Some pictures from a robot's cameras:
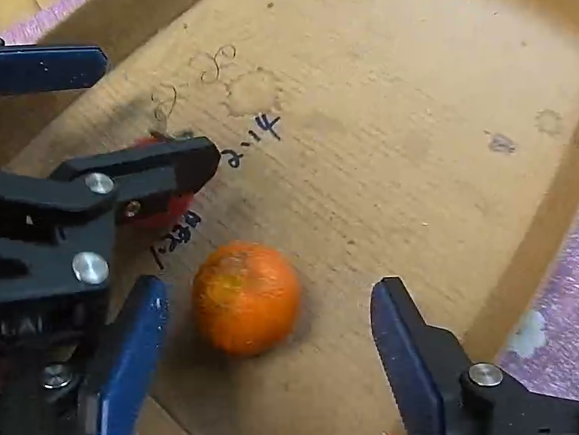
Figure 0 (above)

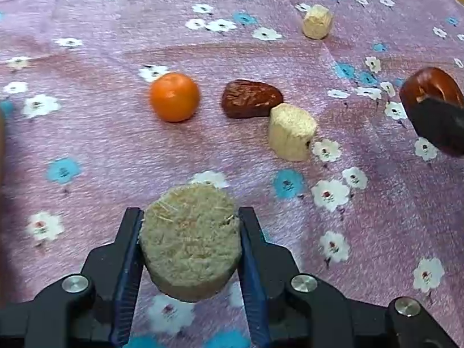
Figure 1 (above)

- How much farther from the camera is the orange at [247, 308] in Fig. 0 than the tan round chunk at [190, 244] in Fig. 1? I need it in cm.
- 2.4 cm
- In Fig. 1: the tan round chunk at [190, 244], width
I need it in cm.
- 2.9 cm
